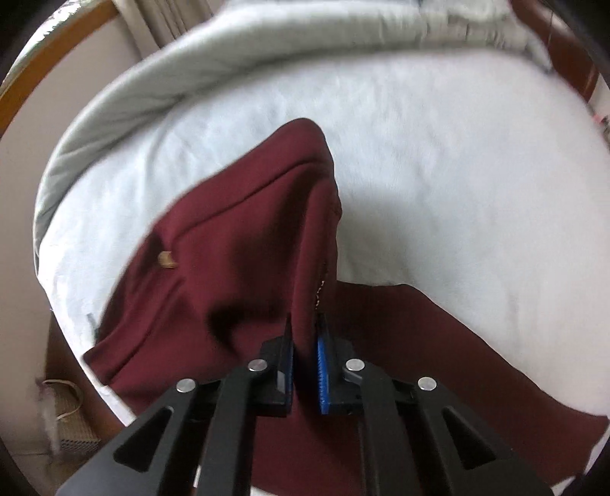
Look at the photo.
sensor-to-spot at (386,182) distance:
23.1cm
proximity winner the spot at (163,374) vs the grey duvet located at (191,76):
the spot at (163,374)
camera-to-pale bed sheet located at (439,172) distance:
23.1cm
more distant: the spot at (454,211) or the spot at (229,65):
the spot at (229,65)
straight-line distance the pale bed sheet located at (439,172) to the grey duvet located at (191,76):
42.1cm
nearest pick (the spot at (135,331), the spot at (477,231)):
the spot at (135,331)
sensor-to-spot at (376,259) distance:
20.8cm
